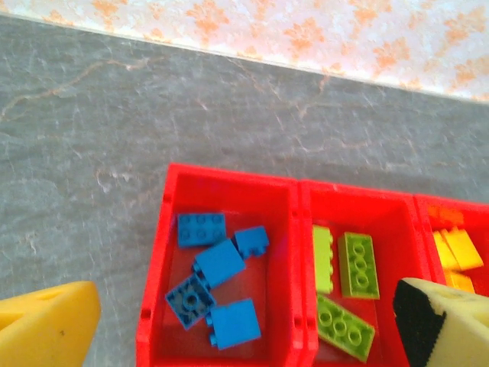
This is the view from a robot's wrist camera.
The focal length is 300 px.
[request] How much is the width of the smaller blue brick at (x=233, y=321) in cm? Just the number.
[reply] 3.9
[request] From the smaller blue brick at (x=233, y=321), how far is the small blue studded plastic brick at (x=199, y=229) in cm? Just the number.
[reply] 9.2
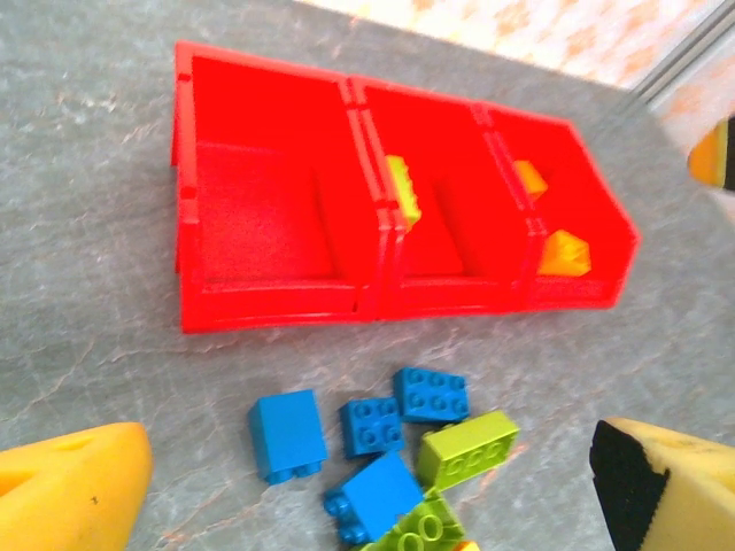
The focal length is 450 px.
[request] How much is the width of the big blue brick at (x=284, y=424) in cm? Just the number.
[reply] 3.9
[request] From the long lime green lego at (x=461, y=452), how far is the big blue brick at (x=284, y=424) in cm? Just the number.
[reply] 10.6
